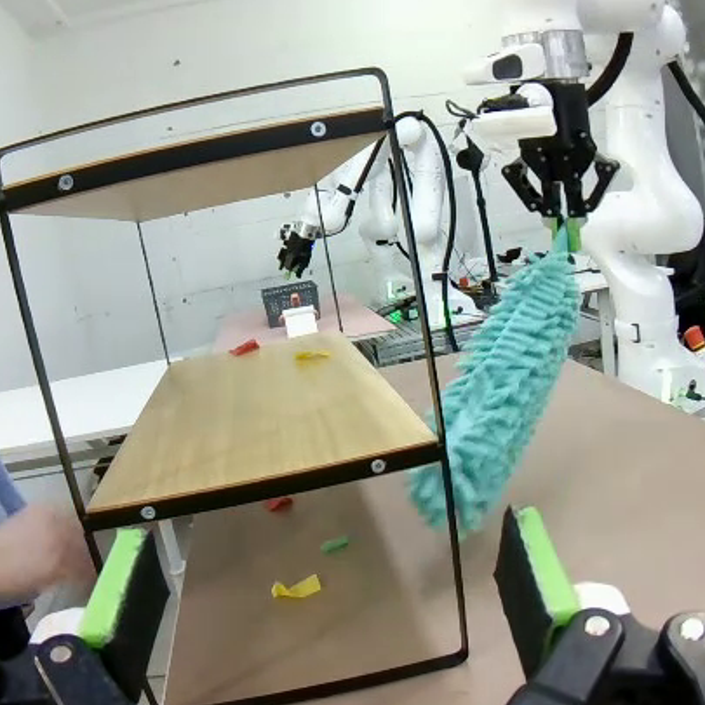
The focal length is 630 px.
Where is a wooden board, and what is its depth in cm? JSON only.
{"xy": [261, 425], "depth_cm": 41.9}
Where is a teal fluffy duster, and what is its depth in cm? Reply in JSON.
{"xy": [493, 404], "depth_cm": 45.9}
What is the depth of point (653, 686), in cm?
7.9
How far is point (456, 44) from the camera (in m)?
3.622
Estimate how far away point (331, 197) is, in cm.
210.7
